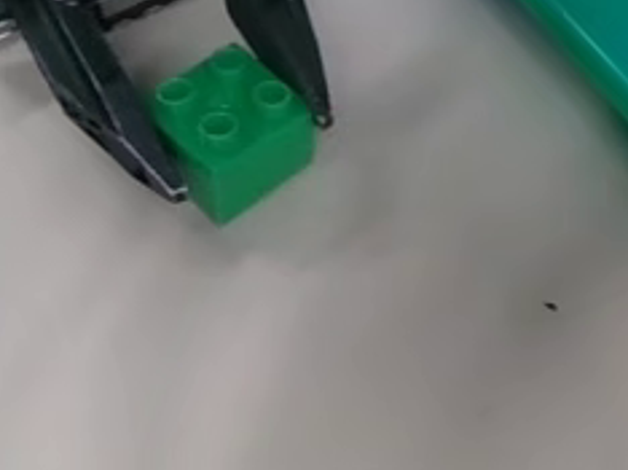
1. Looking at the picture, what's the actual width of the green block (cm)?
3.1 cm
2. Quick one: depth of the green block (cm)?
24.7 cm
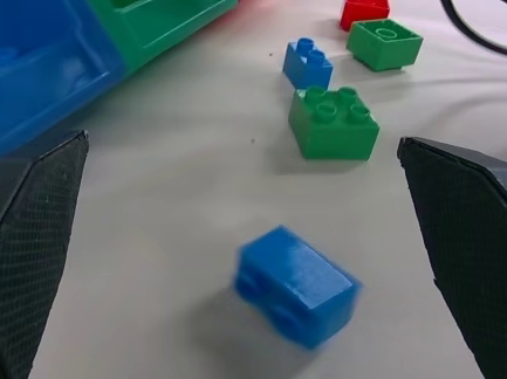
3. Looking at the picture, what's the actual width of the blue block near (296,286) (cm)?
2.6 cm
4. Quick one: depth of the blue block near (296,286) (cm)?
13.7 cm
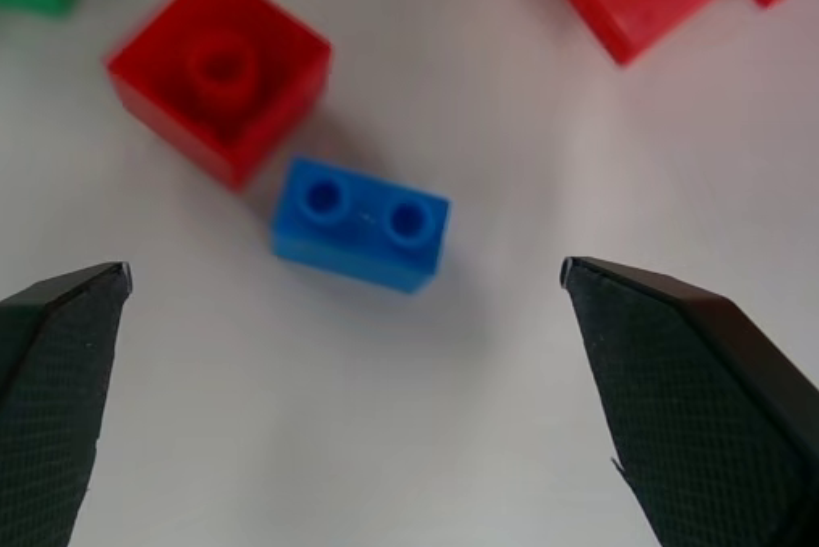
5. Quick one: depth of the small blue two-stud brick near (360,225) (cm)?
12.4 cm
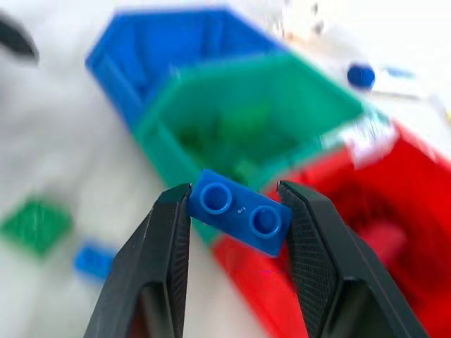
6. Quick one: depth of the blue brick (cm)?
8.7 cm
